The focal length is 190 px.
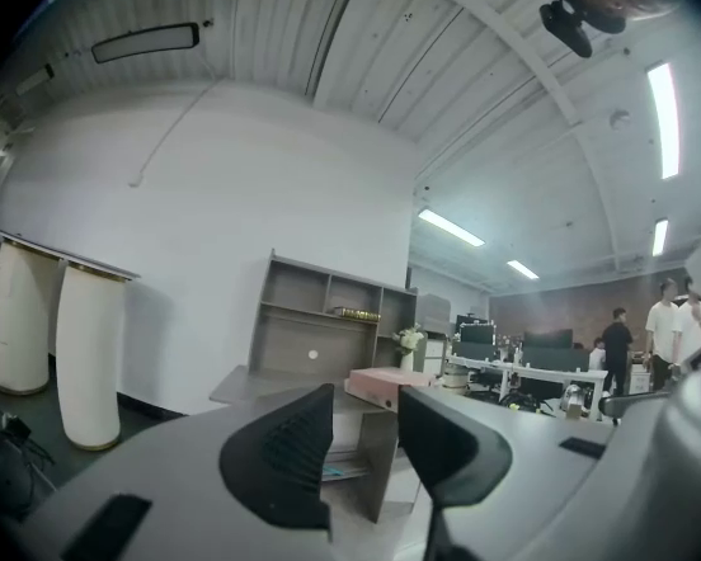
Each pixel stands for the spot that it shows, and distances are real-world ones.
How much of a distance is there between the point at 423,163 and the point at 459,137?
0.497 metres

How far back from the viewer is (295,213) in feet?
3.656

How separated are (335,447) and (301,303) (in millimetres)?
814

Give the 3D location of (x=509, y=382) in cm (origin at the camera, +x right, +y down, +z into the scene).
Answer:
(219.0, 139.2, 192.2)

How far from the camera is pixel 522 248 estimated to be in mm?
2885

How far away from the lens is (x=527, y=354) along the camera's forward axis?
1690 millimetres

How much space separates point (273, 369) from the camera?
2.953 ft

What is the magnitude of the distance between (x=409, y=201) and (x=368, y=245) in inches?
23.02

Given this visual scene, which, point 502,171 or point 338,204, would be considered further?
point 502,171

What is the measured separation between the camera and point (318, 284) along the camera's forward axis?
3.537ft

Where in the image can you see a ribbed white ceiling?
[337, 34]

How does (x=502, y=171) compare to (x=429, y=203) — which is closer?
(x=502, y=171)

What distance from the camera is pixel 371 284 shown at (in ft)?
3.483

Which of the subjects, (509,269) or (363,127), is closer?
(363,127)

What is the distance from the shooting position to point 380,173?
1.406m

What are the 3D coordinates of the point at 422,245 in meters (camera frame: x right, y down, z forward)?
(1.432, -0.719, 3.680)

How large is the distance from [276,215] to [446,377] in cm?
308.8

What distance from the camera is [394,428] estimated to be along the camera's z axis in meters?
0.668
